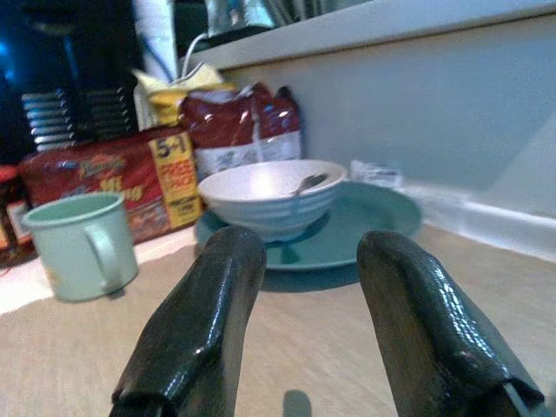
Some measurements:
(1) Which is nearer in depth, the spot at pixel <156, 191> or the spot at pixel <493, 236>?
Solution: the spot at pixel <493, 236>
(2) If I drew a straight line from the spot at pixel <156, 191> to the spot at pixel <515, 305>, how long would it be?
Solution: 37.3 cm
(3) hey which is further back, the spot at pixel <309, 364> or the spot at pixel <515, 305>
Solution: the spot at pixel <515, 305>
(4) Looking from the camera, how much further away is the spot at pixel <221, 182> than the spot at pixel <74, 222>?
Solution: 13.2 cm
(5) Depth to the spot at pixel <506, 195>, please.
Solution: 33.0 cm
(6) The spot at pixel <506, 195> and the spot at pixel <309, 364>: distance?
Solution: 24.7 cm
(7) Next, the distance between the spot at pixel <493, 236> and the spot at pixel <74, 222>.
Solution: 37.7 cm
